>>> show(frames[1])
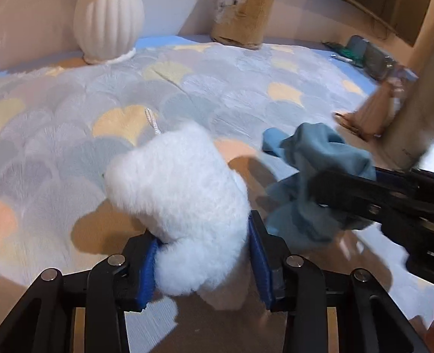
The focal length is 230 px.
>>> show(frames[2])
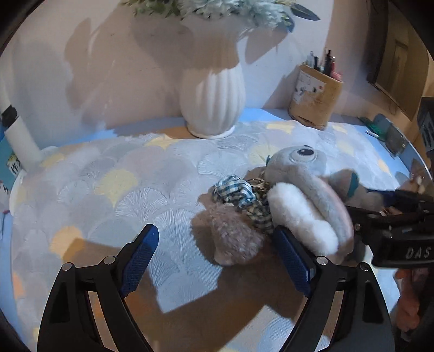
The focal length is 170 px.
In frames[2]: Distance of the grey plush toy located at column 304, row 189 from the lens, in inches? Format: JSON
{"estimate_in": 4}

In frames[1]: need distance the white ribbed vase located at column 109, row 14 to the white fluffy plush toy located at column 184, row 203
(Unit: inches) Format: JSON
{"estimate_in": 9}

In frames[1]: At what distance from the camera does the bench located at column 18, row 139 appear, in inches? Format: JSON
{"estimate_in": 6}

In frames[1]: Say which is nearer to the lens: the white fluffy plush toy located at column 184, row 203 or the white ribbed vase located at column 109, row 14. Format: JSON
{"estimate": "white fluffy plush toy"}

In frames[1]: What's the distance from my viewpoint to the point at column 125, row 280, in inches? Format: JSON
{"estimate_in": 3}

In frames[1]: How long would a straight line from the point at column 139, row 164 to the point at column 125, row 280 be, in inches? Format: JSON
{"estimate_in": 2}

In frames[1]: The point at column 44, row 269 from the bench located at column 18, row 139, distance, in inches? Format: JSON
{"estimate_in": 5}

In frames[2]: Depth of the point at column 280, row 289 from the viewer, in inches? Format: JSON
{"estimate_in": 4}

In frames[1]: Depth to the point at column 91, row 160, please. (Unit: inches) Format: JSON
{"estimate_in": 6}

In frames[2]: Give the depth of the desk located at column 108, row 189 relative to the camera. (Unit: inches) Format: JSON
{"estimate_in": 6}

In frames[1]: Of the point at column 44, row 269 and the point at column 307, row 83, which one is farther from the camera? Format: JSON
{"estimate": "point at column 307, row 83"}

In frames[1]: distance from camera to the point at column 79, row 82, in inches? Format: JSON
{"estimate_in": 8}

